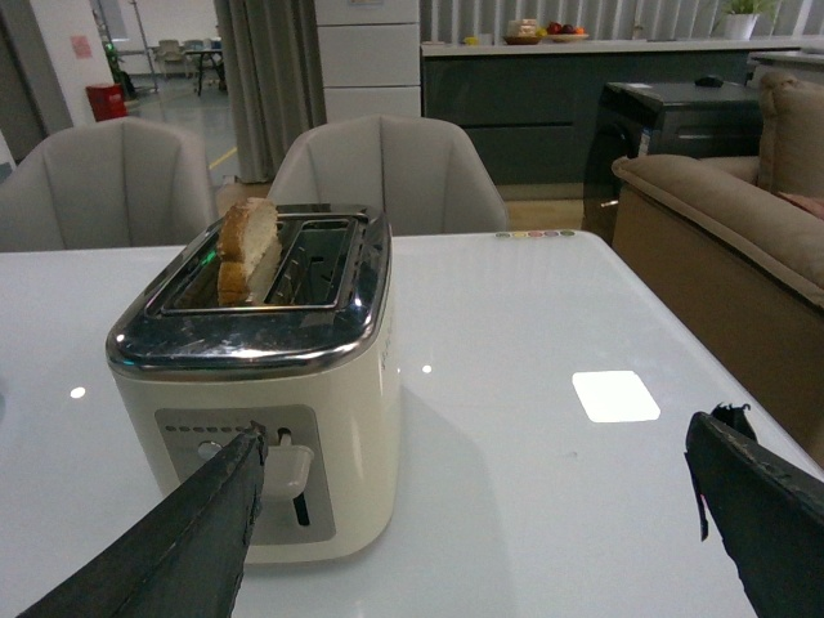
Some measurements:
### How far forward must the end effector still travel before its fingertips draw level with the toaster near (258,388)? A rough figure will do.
Approximately 5in

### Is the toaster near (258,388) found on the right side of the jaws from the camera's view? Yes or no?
No

